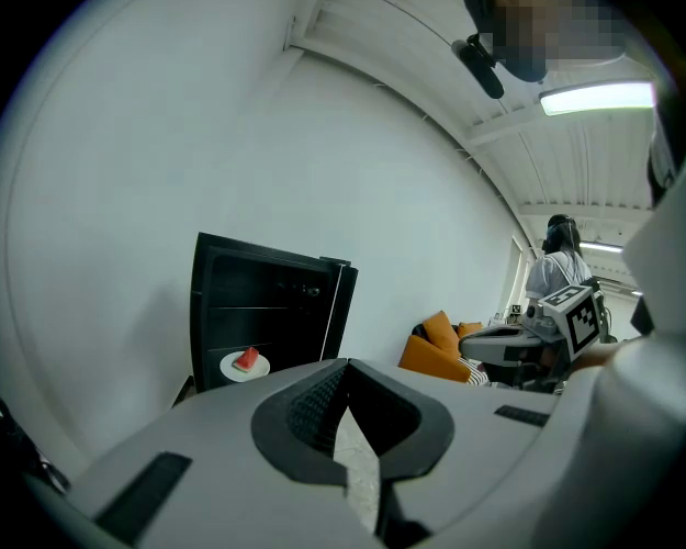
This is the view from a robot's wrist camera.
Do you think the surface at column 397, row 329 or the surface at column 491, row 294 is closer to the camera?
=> surface at column 397, row 329
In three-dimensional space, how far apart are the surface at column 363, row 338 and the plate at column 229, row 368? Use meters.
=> 1.11
